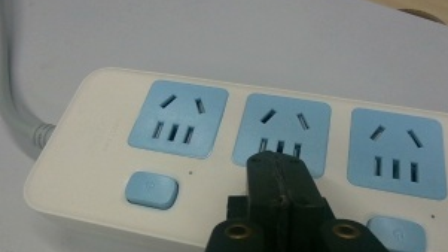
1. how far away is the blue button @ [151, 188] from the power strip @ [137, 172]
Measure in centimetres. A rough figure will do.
1 centimetre
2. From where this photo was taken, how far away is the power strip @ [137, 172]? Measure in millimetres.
118 millimetres
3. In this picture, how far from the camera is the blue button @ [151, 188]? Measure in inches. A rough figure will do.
5 inches
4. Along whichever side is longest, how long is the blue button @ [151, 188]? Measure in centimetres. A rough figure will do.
2 centimetres
